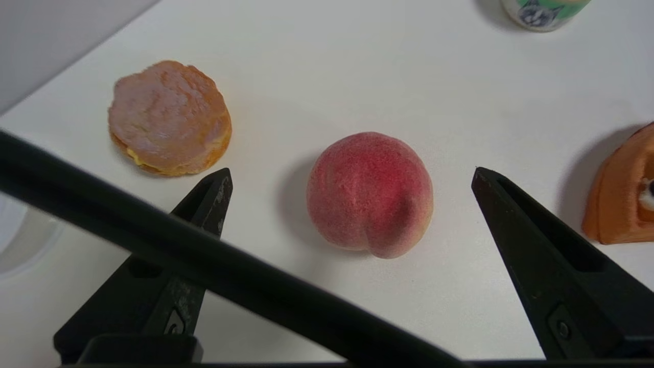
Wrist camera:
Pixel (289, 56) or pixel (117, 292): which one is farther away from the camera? Pixel (289, 56)
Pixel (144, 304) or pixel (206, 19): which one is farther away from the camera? Pixel (206, 19)
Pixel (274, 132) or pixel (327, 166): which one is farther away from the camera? Pixel (274, 132)
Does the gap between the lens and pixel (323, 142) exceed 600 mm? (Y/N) N
